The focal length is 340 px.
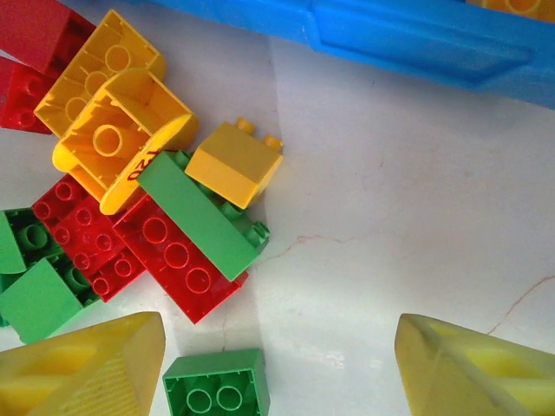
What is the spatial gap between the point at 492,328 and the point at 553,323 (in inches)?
1.10

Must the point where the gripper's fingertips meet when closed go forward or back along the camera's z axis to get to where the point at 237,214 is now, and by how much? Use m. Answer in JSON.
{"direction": "forward", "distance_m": 0.059}

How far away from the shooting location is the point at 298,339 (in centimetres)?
18.3

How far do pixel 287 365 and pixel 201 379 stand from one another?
4.6 cm

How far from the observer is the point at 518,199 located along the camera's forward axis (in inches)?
6.42

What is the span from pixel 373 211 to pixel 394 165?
0.083 feet

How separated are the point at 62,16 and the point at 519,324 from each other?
26.0cm

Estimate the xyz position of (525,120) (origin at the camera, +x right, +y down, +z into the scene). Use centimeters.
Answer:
(11.8, -4.1, 15.9)

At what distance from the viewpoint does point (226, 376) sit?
0.173 meters

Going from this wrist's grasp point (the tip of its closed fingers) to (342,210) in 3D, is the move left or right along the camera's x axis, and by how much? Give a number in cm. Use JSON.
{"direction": "right", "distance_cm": 3.2}

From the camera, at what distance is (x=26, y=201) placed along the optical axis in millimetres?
195

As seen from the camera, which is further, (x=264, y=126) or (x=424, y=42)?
(x=264, y=126)

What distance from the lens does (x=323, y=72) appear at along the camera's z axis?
0.553ft

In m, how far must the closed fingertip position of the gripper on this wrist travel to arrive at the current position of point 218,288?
0.076

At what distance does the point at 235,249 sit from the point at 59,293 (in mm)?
91

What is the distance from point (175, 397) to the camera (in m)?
0.172

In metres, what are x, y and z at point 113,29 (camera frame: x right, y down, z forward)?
(-0.076, -0.083, 0.157)

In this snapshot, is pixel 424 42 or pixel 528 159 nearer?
pixel 424 42

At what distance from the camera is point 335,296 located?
0.179 m

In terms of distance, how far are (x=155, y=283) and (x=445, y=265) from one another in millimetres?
154

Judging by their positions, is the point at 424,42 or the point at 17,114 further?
the point at 17,114

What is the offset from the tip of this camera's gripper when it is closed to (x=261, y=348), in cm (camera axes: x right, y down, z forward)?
(-0.9, 4.3, 9.2)

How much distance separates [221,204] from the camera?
154 mm

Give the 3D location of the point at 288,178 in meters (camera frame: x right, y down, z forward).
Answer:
(0.006, -0.015, 0.176)

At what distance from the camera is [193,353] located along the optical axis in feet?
0.627
